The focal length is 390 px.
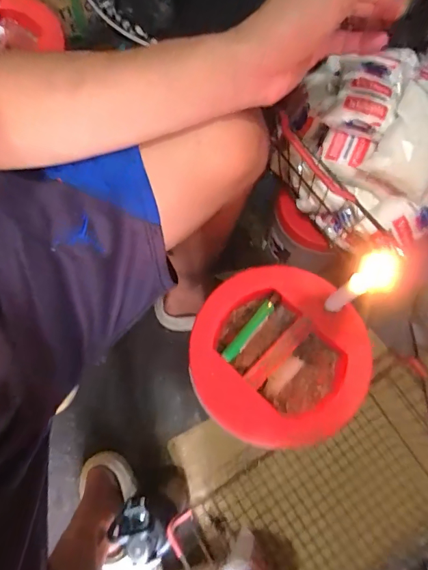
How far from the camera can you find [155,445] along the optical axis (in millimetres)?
773

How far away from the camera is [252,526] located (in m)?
0.724

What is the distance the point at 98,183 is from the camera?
1.169ft

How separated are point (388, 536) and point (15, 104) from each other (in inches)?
34.75

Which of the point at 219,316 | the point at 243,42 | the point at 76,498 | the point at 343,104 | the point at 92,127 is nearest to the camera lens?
the point at 243,42

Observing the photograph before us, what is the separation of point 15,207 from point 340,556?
0.792m

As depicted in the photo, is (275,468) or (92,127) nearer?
(92,127)

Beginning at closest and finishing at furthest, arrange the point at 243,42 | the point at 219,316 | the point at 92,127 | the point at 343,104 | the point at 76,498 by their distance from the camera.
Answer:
the point at 243,42 → the point at 92,127 → the point at 219,316 → the point at 343,104 → the point at 76,498

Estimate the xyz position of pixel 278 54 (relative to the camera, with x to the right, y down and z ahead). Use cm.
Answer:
(4.5, -16.3, 27.6)

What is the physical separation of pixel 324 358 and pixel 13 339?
317mm

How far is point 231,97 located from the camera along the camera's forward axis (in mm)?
300

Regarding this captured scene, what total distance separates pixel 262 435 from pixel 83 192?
0.898 ft

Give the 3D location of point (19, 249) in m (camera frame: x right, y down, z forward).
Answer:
(-0.195, -0.035, 0.379)

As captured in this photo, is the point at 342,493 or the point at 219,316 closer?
the point at 219,316

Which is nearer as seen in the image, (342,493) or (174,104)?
(174,104)

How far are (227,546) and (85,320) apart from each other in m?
0.545

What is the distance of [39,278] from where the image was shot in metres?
0.391

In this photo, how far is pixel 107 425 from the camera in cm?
78.3

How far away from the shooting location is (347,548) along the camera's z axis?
28.15 inches

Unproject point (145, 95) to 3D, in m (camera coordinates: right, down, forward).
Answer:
(-0.054, -0.146, 0.298)

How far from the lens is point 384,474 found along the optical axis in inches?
30.35

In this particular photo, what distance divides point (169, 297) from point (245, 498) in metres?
0.412

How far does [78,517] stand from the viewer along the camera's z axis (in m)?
0.598
